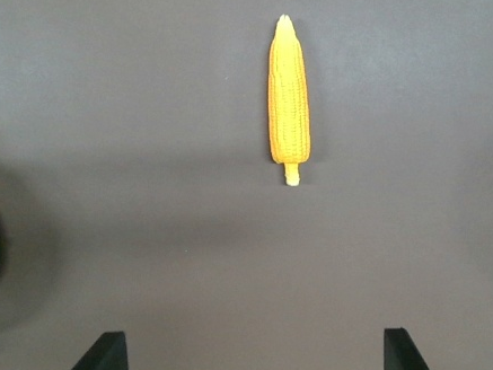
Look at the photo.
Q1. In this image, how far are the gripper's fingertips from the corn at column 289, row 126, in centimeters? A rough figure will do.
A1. 38 centimeters

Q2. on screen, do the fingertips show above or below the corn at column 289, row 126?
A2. below

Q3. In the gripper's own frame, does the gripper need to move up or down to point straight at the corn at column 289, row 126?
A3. up

